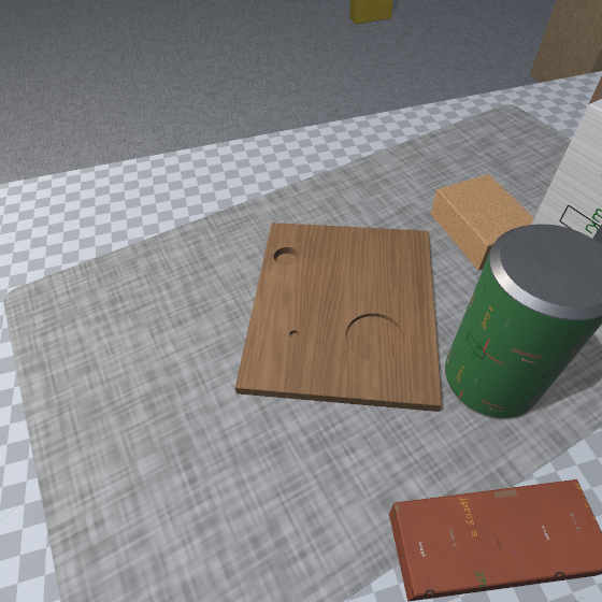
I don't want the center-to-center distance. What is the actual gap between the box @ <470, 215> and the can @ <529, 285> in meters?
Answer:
0.07 m
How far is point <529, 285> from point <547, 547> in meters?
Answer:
0.14 m
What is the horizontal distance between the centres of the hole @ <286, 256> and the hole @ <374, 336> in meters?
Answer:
0.11 m
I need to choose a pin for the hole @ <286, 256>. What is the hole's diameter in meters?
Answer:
0.02 m
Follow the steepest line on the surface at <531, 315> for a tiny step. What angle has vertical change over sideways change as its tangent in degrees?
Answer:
89°
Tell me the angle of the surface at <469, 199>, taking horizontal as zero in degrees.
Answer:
0°
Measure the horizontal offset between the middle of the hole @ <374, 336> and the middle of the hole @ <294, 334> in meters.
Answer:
0.06 m
